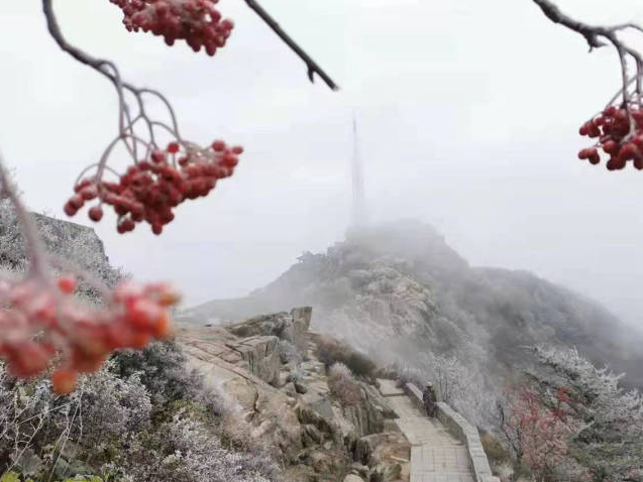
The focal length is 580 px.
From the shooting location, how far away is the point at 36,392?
3955mm

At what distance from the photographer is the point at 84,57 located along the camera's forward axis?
1.15 m

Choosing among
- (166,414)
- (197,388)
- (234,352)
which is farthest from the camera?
(234,352)

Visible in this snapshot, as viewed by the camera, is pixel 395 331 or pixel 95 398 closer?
pixel 95 398

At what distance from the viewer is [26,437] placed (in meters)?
3.94

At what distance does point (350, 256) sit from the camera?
5859cm

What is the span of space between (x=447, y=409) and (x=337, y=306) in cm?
2613

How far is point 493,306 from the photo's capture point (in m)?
55.7

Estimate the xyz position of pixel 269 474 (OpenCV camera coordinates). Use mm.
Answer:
(-608, 2710, 6576)

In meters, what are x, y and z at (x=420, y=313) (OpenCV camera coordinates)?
(7.81, 5.76, 45.86)

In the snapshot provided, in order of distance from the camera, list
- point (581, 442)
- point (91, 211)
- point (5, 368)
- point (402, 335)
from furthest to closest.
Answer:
point (402, 335), point (581, 442), point (5, 368), point (91, 211)

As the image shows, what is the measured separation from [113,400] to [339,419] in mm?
9831

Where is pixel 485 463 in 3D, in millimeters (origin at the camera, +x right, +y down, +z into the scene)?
(3806, 5188, 13247)

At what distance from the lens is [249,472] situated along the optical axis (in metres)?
5.96

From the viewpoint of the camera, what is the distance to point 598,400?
50.2 ft

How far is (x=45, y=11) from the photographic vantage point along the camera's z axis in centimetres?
104

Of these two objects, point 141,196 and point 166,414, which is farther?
point 166,414

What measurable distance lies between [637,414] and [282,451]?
10.5 m

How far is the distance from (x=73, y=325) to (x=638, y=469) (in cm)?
1608

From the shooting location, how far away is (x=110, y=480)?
427 centimetres

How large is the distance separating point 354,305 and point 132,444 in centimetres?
4051

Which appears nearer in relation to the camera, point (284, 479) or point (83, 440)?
point (83, 440)

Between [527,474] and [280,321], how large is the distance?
306 inches
